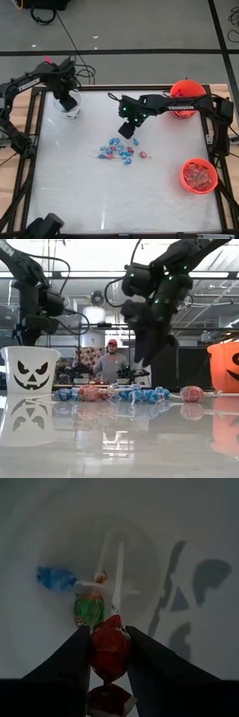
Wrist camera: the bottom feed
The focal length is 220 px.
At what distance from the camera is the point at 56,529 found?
0.177 metres

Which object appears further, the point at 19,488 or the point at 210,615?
the point at 210,615

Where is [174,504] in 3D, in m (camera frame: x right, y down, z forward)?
(0.045, -0.078, 0.187)

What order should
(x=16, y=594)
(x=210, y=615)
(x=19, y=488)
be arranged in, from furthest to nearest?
(x=210, y=615), (x=16, y=594), (x=19, y=488)

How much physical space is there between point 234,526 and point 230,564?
34mm

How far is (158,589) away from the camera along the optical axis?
8.18 inches

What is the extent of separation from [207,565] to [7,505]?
0.182 m

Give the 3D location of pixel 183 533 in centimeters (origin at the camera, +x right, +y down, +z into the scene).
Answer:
(5.5, -5.6, 19.6)

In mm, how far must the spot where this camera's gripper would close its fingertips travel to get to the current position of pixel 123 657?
23

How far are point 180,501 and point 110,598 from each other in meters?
0.101

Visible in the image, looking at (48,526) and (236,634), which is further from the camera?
(236,634)

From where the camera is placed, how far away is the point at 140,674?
0.273ft

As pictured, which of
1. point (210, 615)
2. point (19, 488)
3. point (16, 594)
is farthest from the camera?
point (210, 615)

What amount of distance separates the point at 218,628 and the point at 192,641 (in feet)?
0.095

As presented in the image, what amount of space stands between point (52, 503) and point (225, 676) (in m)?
0.248

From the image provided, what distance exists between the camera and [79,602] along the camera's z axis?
0.191 metres

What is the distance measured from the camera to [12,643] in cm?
19.8

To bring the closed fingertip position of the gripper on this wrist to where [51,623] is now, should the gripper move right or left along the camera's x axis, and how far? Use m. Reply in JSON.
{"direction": "left", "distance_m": 0.062}

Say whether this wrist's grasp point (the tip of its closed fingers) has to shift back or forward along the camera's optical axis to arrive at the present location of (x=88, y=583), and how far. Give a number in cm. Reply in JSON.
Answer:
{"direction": "forward", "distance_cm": 8.3}

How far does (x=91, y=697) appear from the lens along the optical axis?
0.085 m

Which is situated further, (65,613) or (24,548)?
(65,613)

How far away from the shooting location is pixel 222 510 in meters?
0.195

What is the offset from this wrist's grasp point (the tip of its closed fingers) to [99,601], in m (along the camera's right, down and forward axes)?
(-0.014, -0.016, 0.083)

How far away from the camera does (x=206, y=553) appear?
0.670ft

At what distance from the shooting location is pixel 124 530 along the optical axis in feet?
0.613

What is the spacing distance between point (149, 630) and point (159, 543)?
84 mm

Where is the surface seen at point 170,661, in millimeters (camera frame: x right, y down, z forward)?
(16, 21, 71)
